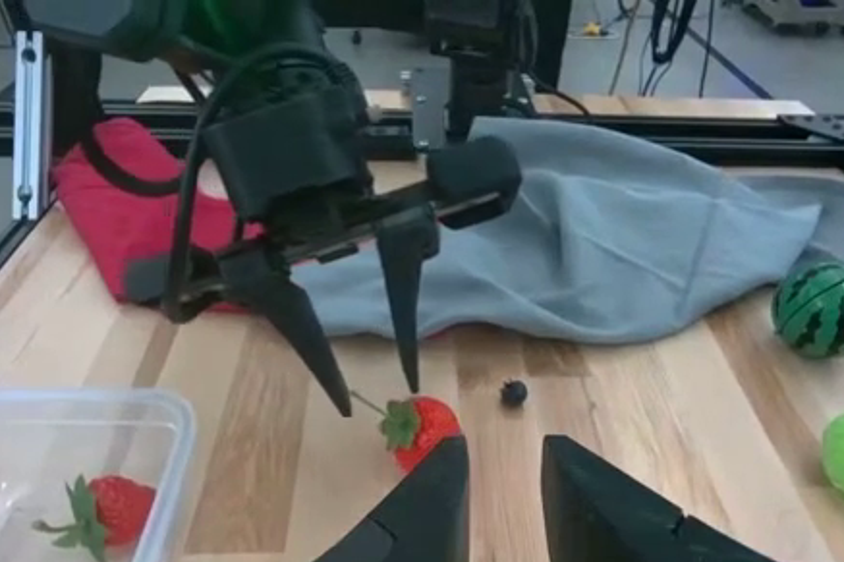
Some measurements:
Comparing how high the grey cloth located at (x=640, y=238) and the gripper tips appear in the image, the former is higher.
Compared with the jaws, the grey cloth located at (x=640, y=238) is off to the right.
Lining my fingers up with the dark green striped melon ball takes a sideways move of 0.22 meters right.
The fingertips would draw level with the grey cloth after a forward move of 0.36 meters.
